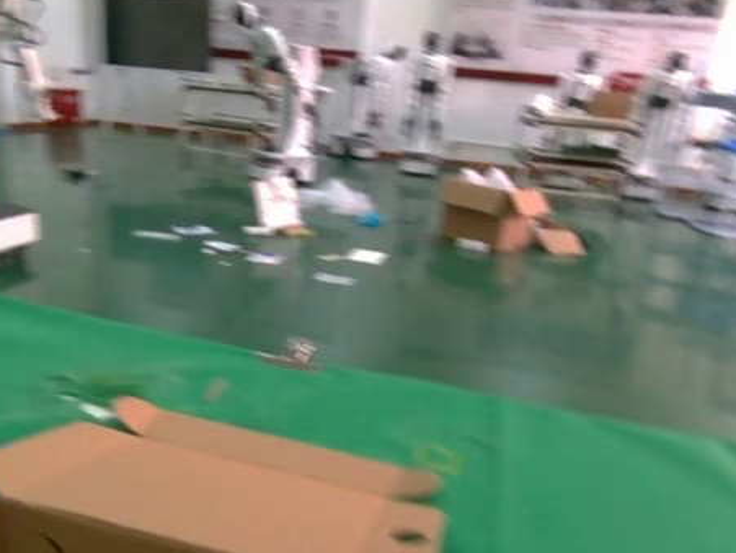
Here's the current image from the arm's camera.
If I'm looking through this camera, how far away is the spot at (x=364, y=67)?

The spot at (x=364, y=67) is at a depth of 5.86 m.

If I'm looking through this camera, how far away is the wide box at (x=247, y=499)?

The wide box at (x=247, y=499) is at a depth of 0.45 m.

If I'm looking through this camera, how far away is the spot at (x=465, y=503)?

The spot at (x=465, y=503) is at a depth of 0.52 m.

If I'm looking through this camera, how far away is the spot at (x=518, y=407)?

The spot at (x=518, y=407) is at a depth of 0.70 m.

If I'm looking through this camera, how far away is the spot at (x=441, y=113)?

The spot at (x=441, y=113) is at a depth of 5.84 m.

If I'm looking through this camera, how far away is the spot at (x=638, y=243)?

The spot at (x=638, y=243) is at a depth of 4.59 m.

What depth would a depth sensor at the camera report for the spot at (x=542, y=250)?

The z-distance from the camera to the spot at (x=542, y=250) is 4.28 m.

From the spot at (x=465, y=503), how far is the wide box at (x=247, y=499)?

The distance of the spot at (x=465, y=503) from the wide box at (x=247, y=499) is about 0.18 m.

